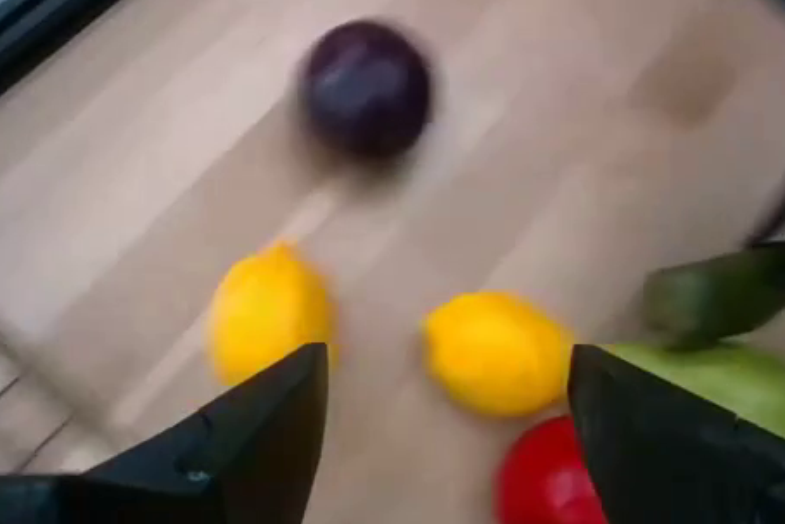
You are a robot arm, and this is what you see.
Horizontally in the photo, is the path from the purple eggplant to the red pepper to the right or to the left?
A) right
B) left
A
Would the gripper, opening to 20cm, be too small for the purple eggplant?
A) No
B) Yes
A
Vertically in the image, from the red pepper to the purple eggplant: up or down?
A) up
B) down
A
